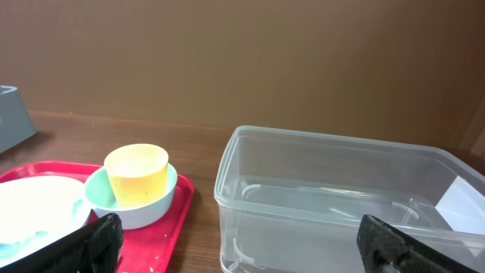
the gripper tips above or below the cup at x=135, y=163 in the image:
below
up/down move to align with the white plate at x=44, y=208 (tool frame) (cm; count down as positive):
16.0
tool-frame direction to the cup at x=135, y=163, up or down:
down
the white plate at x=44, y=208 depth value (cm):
33.8
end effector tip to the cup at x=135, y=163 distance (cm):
26.3
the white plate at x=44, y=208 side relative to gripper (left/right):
left
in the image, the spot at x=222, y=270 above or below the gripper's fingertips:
below
